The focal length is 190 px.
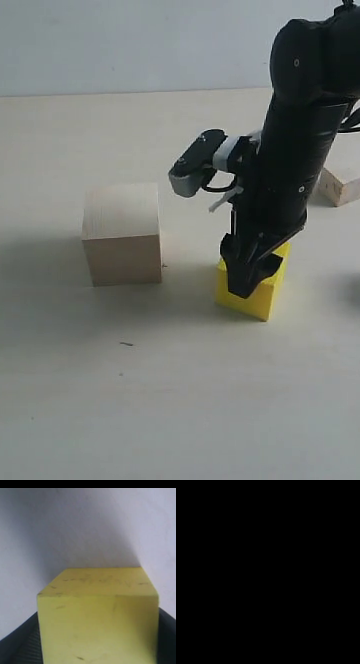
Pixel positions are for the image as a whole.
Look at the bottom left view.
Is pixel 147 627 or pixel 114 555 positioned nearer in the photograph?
pixel 147 627

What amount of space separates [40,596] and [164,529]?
9.8cm

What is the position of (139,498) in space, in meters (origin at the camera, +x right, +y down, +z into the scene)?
(0.036, -0.055, 0.135)

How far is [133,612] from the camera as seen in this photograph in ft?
0.308

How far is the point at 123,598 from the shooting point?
0.093 metres

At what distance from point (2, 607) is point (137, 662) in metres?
0.126

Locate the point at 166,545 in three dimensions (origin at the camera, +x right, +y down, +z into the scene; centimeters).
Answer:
(5.8, -2.2, 14.0)

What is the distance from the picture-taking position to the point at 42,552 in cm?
15.6

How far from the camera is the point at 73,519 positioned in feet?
0.478

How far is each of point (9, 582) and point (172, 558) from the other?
13.3 cm

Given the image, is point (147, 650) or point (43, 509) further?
point (43, 509)

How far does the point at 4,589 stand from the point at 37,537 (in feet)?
0.179

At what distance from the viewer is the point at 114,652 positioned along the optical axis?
0.328 feet

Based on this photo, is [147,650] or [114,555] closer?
[147,650]

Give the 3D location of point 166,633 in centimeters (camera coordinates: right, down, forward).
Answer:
(4.2, 3.1, 10.4)

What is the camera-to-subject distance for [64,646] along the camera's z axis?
103 millimetres

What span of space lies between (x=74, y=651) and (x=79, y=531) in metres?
0.086

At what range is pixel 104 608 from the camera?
3.76 inches

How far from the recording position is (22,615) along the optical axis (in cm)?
17.4

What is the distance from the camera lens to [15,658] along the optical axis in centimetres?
8.9

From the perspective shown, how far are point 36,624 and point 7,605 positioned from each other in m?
0.075
